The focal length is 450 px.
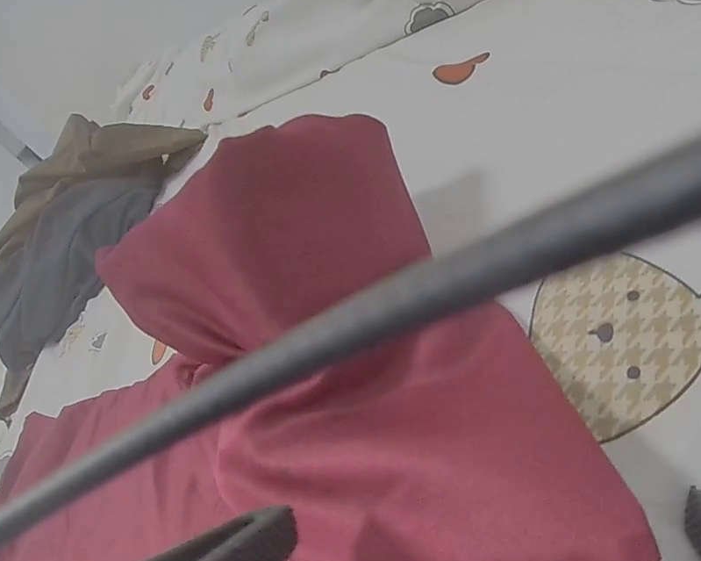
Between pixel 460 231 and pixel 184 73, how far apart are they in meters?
0.99

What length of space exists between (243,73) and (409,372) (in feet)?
2.02

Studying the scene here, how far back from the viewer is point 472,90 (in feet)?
0.74

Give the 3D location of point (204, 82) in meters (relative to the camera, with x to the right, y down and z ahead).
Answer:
(-0.300, -0.380, 0.876)

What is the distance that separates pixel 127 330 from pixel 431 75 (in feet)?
1.02

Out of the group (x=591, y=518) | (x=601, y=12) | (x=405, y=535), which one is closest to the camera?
(x=591, y=518)

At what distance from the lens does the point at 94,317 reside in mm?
510

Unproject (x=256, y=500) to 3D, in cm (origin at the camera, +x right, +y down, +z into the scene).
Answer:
(-3.1, 6.6, 13.4)

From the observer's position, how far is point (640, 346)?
95 mm

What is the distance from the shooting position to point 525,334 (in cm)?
12.1

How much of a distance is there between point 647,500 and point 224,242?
0.423ft

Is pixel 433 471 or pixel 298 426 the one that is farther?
pixel 298 426

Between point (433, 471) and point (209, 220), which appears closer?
point (433, 471)

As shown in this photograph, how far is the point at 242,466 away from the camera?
0.14 metres

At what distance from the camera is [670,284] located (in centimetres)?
9.7

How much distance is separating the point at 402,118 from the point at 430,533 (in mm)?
228

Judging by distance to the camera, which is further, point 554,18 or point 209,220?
point 554,18

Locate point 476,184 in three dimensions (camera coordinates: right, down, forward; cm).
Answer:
(4.9, -3.9, 17.7)

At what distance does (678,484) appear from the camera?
72 mm

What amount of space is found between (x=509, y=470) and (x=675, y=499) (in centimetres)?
3.6

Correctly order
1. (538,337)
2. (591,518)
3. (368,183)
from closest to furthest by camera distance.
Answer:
(591,518) < (538,337) < (368,183)

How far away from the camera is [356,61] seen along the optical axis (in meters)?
0.42

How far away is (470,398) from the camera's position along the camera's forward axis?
107 millimetres
